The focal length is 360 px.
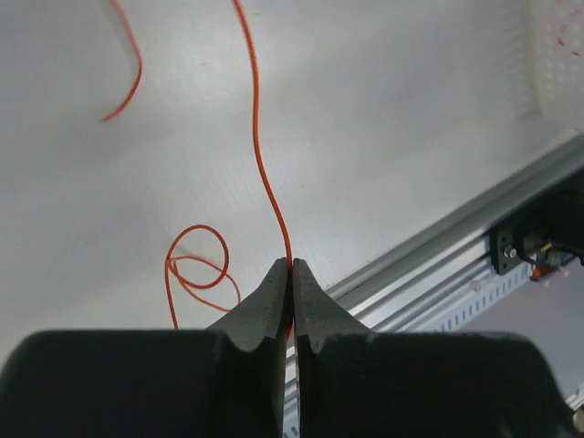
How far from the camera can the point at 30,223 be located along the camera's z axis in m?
0.212

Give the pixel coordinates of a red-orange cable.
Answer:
(257,155)

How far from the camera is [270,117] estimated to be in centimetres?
24.7

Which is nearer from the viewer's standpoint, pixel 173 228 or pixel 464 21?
pixel 173 228

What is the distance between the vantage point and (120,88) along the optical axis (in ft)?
0.675

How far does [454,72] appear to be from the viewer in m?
0.296

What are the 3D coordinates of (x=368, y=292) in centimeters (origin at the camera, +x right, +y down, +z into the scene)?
(7.2, 6.6, 35.1)

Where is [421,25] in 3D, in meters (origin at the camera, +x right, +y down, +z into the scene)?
(0.096, -0.151, 0.267)

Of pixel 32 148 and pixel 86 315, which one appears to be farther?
pixel 86 315

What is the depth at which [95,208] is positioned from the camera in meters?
0.223

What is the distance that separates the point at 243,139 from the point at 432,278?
0.257 meters

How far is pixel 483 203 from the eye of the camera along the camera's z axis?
373 millimetres

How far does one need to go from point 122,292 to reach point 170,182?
86 mm

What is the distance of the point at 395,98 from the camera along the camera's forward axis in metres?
0.282

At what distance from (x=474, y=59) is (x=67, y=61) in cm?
29.9

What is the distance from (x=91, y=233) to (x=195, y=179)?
7.4 cm

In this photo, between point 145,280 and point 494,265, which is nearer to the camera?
point 145,280

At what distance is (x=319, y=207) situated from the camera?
29.1 centimetres
